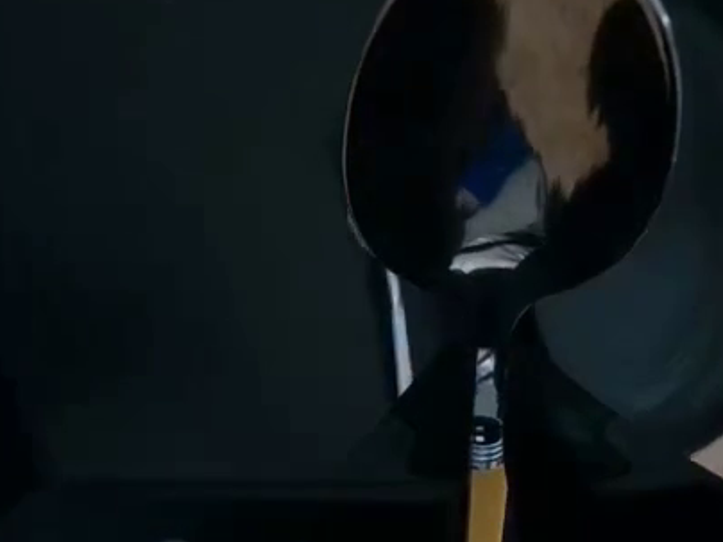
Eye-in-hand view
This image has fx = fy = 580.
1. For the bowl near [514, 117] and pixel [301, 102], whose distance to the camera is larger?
pixel [301, 102]
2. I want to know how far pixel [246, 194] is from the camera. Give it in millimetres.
199 millimetres
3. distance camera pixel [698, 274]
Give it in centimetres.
32.3 centimetres
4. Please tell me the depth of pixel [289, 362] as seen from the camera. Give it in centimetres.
20.6 centimetres
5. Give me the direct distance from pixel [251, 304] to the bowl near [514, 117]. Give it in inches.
4.7 inches
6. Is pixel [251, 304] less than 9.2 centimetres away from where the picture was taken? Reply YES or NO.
NO
